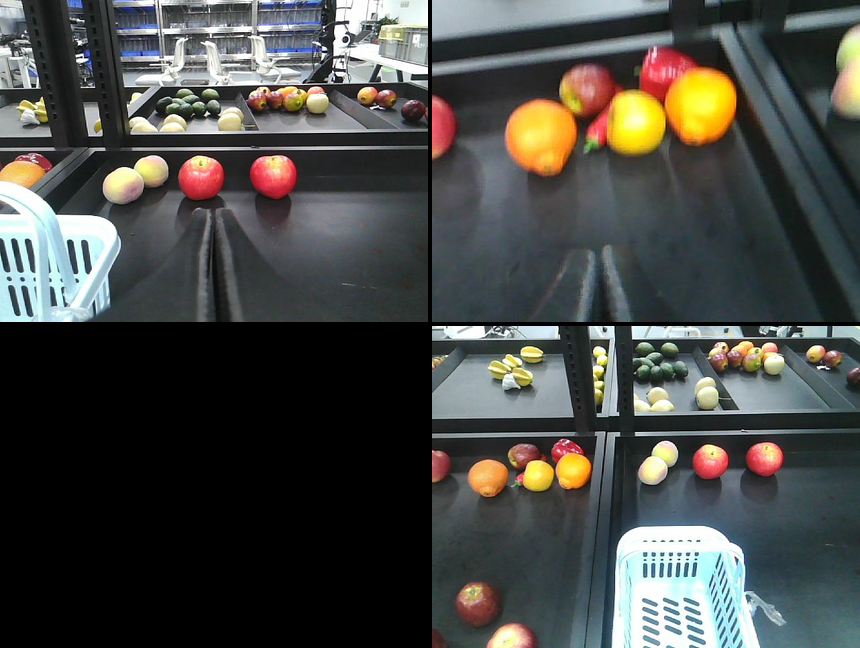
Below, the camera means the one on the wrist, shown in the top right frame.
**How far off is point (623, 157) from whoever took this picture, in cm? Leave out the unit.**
72.4

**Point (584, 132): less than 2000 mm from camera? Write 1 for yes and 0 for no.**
1

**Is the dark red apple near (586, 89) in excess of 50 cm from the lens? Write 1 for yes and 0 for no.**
1

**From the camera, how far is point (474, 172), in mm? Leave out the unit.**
720

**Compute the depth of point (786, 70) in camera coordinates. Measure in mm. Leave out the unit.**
799

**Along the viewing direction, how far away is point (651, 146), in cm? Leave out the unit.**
70.1

